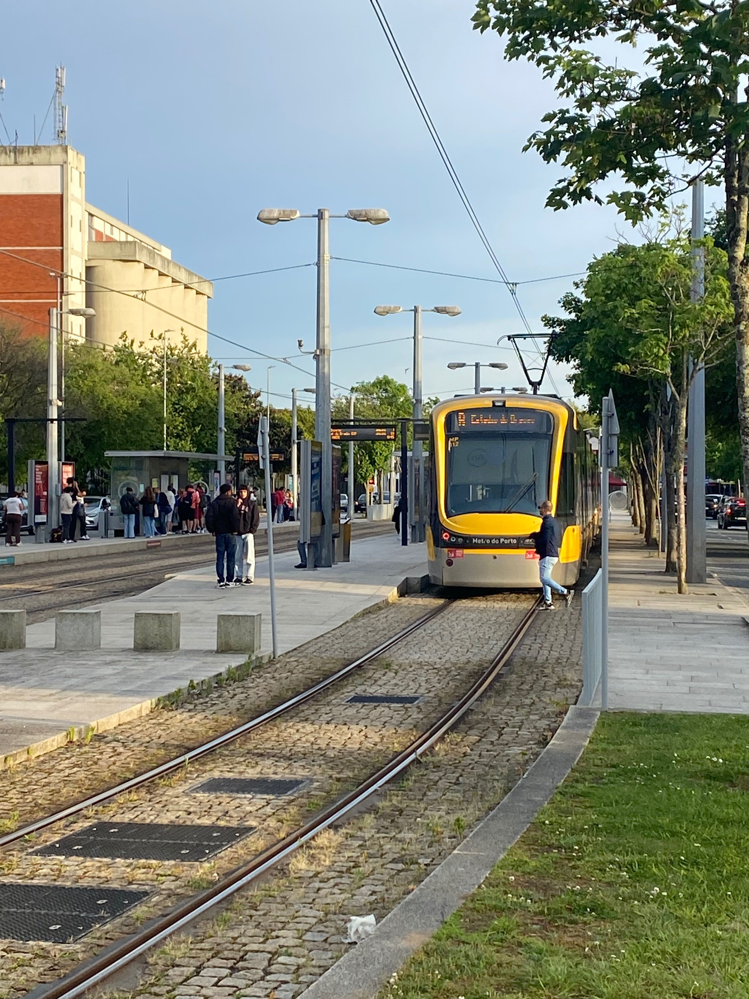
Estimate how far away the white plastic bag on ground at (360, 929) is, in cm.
544.1
